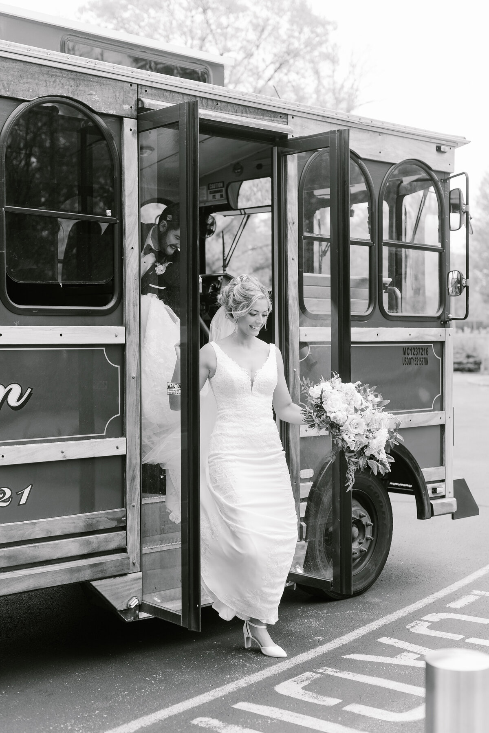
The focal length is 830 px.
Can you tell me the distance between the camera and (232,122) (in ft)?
14.6

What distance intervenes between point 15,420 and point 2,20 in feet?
7.12

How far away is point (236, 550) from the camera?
4176 mm

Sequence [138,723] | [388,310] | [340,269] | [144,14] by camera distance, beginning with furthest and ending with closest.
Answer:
[144,14]
[388,310]
[340,269]
[138,723]

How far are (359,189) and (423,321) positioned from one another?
3.36 ft

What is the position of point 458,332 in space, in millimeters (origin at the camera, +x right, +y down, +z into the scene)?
(10081, -1605, 39312)

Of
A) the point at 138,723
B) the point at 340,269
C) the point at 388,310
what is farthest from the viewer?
the point at 388,310

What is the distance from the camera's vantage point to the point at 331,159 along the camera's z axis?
181 inches

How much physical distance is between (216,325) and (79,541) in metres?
1.63

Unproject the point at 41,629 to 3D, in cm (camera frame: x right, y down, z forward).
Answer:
(-117, 151, 480)

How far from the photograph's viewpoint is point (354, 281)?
5.27 metres

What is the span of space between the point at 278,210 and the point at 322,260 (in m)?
0.40

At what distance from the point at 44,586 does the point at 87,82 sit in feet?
7.65

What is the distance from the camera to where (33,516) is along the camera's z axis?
3.78m

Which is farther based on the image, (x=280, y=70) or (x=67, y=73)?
(x=280, y=70)

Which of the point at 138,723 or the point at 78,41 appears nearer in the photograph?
the point at 138,723

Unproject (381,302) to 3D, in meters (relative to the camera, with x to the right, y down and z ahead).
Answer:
(0.88, -0.41, 5.38)

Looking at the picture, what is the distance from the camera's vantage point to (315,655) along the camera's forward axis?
426 centimetres

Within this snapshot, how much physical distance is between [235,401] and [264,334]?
1.18m

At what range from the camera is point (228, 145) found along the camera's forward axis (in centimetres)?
542

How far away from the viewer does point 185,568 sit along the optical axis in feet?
13.1

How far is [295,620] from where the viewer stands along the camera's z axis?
487 centimetres
